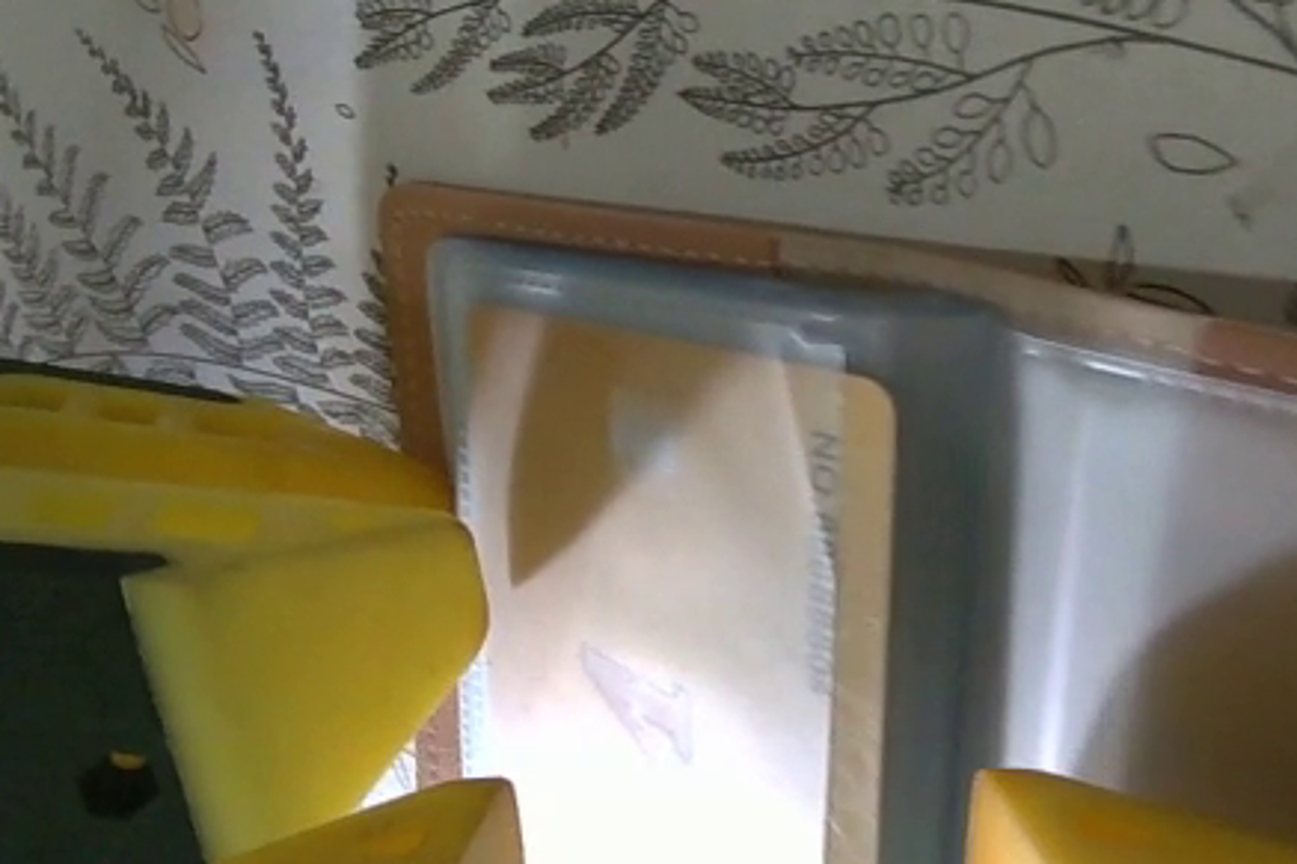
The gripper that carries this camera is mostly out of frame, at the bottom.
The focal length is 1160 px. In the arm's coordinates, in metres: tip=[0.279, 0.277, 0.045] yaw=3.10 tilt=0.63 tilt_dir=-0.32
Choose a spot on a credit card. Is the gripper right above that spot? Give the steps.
Credit card: pixel (669, 571)
Spot straight below the gripper: (858, 723)
Error right in the picture ≈ -0.022 m
Error up in the picture ≈ 0.009 m
Picture right, in the arm's axes = (cos(yaw), sin(yaw)) = (cos(3.10), sin(3.10)) = (-0.999, 0.042)
Picture up, in the arm's axes = (-sin(yaw), cos(yaw)) = (-0.042, -0.999)
Move = error right × picture right + error up × picture up = -0.022 × (-0.999, 0.042) + 0.009 × (-0.042, -0.999) = (0.022, -0.010) m
New position = tip + move = (0.279, 0.277) + (0.022, -0.010) = (0.301, 0.267) m
Length of the move = √(0.022² + (-0.010)²) = 0.024 m
Lined up (within 0.02 m)? 0.024 ≥ 0.02, so no
